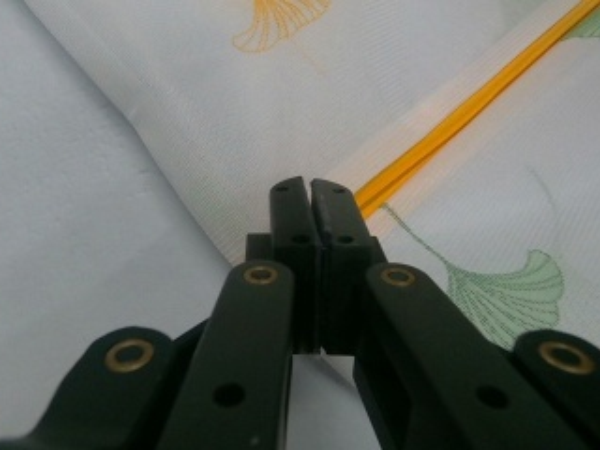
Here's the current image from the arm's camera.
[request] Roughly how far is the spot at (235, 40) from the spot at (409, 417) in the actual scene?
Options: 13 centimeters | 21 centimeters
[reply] 13 centimeters
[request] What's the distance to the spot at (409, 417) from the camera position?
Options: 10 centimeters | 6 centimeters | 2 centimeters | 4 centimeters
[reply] 6 centimeters
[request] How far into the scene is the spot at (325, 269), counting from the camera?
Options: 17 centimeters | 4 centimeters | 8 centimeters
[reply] 8 centimeters
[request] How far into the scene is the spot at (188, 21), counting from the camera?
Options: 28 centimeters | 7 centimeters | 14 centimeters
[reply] 14 centimeters
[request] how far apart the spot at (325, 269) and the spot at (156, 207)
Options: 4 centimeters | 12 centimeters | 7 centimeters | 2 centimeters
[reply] 7 centimeters
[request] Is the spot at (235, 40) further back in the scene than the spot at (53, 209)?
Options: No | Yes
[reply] Yes
